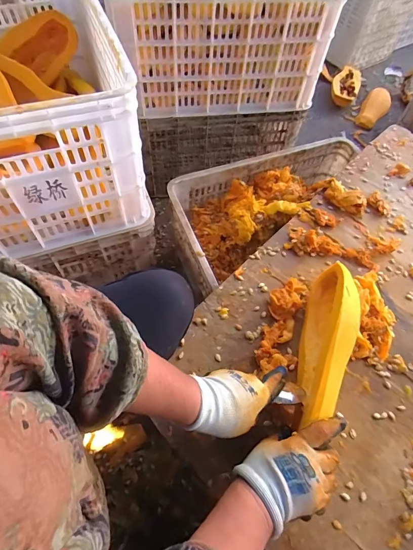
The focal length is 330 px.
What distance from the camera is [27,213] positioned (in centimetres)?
57.2

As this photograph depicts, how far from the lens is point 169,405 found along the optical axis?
370 mm

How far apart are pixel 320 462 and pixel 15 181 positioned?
1.902 ft

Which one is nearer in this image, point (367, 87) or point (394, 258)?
point (394, 258)

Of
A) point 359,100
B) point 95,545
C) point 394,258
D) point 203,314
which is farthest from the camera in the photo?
point 359,100

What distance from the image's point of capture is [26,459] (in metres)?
0.200

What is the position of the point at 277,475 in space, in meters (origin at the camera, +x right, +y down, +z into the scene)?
(0.083, 0.235, 0.389)

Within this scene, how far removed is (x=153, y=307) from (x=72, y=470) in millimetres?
247

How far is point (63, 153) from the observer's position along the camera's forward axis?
507 millimetres

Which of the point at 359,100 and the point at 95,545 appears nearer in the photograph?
the point at 95,545

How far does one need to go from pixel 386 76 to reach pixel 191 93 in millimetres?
1184

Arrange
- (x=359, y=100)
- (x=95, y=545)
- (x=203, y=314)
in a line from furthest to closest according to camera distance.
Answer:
(x=359, y=100)
(x=203, y=314)
(x=95, y=545)

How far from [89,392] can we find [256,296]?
1.197 ft

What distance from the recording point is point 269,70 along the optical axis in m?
0.791

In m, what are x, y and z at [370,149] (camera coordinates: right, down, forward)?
(0.394, -0.300, 0.797)

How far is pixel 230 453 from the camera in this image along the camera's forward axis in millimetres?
471

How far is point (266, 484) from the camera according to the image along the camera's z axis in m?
0.386

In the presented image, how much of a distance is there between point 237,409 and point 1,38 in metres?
0.896

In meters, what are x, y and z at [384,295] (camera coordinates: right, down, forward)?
(0.332, 0.038, 0.618)

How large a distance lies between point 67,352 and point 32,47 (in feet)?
2.595

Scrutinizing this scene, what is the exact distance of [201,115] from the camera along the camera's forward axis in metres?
0.875

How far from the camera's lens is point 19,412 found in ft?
0.706
